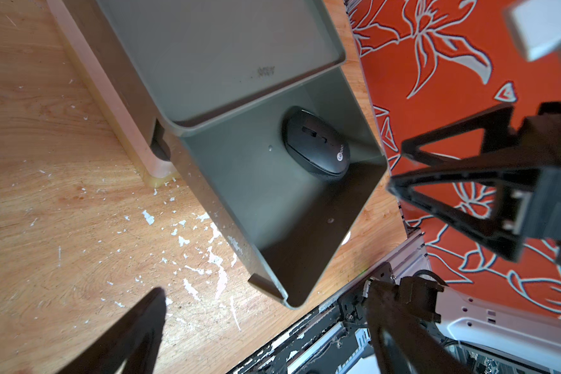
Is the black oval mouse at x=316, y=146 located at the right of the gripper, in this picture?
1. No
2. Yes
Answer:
2
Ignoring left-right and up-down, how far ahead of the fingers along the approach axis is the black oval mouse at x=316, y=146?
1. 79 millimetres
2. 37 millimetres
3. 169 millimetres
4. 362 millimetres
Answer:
3
